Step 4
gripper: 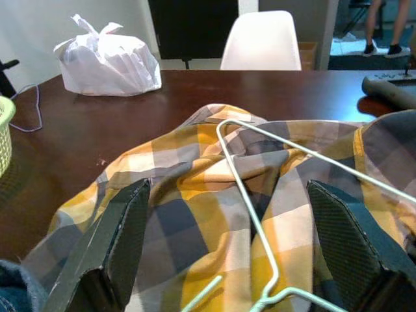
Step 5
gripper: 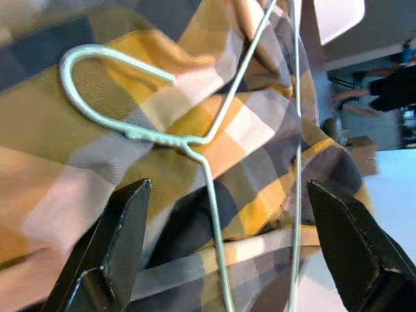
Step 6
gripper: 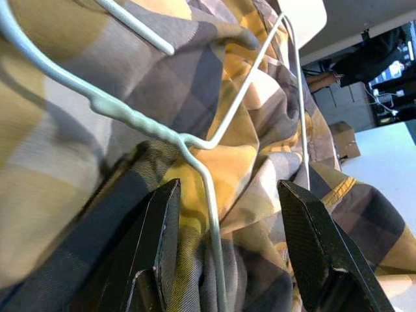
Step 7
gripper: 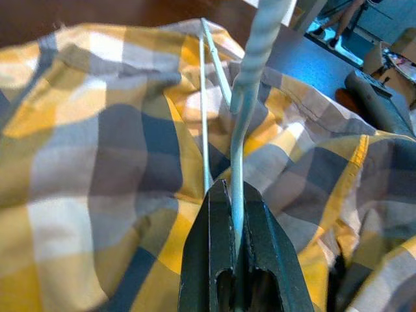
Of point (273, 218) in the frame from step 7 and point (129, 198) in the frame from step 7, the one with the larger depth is point (129, 198) in the frame from step 7.
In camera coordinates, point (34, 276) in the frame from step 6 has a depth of 7.6 centimetres.
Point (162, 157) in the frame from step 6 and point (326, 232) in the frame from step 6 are 6.6 centimetres apart.
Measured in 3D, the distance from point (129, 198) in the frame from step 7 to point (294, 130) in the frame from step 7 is 12.0 centimetres.
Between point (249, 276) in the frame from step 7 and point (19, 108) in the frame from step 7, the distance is 15.8 centimetres.
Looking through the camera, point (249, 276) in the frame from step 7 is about 6.6 centimetres away.
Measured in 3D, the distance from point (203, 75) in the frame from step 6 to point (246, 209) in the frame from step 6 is 7.1 centimetres.
